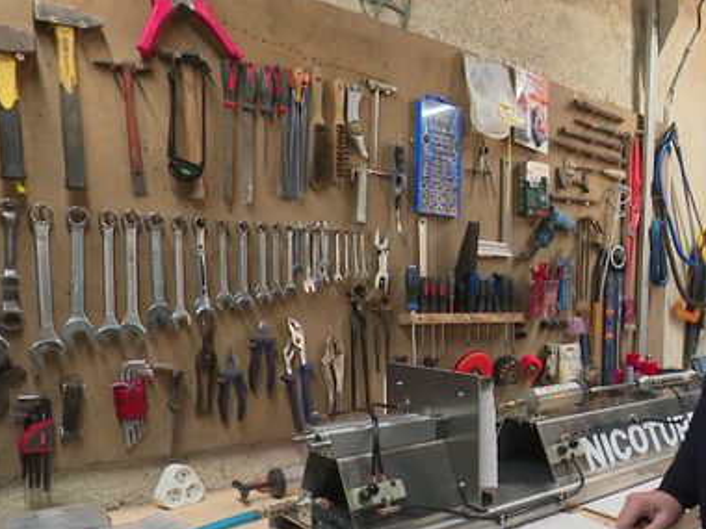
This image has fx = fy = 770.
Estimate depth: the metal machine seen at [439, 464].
~1339 mm.
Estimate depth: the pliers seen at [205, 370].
~1490 mm.
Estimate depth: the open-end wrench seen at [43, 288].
~1290 mm.
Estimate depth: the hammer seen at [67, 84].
~1302 mm.
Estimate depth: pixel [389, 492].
~1205 mm.
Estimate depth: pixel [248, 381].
~1552 mm.
